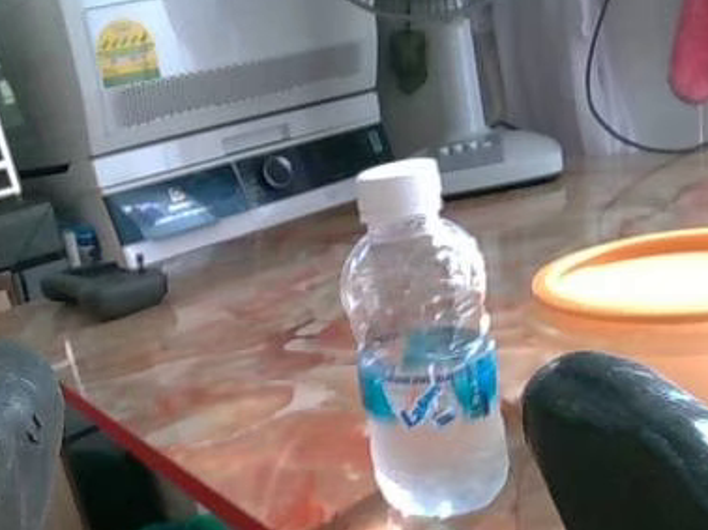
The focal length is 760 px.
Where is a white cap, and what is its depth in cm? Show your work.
Location: (401, 190)
Endpoints: (358, 198), (441, 183)
Span in the image = sqrt((441 - 358)**2 + (198 - 183)**2) = 84 px
Physical span ~ 3.2 cm
Depth = focal length * physical span / span in the image = 760 * 3.2 / 84 = 29.0 cm
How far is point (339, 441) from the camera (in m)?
0.396
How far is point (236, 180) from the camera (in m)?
1.163
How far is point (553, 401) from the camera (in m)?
0.096
